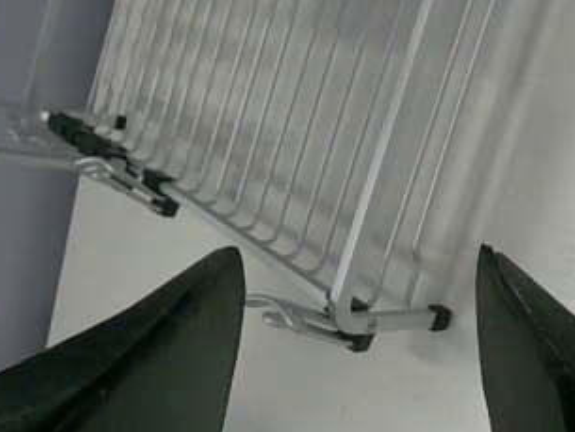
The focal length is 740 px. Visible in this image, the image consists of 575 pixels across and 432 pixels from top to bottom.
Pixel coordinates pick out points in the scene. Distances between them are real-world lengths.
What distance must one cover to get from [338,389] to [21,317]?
0.46 metres

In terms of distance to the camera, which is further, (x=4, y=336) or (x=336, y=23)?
(x=4, y=336)

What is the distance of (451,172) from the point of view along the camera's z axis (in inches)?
17.43

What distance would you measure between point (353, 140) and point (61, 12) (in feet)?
1.36

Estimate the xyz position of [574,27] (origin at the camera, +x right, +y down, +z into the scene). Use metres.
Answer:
(0.157, -0.103, 0.385)

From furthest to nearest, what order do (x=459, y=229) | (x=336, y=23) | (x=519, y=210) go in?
(x=336, y=23)
(x=459, y=229)
(x=519, y=210)

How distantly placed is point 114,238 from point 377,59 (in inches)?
13.91

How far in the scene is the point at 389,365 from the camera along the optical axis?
470mm

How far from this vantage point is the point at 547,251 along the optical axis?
391 millimetres

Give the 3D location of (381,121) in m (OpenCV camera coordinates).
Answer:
(0.063, -0.063, 0.486)

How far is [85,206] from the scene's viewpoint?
78.2 centimetres

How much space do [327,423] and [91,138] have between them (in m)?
0.29

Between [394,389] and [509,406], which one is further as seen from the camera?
[394,389]

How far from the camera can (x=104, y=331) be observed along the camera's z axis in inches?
4.11

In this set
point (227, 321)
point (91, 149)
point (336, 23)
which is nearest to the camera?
point (227, 321)

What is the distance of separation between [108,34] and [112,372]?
0.72 metres

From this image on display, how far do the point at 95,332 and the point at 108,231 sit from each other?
0.66 m

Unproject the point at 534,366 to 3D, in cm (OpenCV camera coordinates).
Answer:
(2.9, 1.8, 8.6)

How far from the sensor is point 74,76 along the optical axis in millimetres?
800

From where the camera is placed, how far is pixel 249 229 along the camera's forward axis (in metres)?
0.58

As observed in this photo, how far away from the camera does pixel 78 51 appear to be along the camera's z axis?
31.27 inches

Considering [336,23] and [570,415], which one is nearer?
[570,415]

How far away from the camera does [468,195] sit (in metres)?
0.43
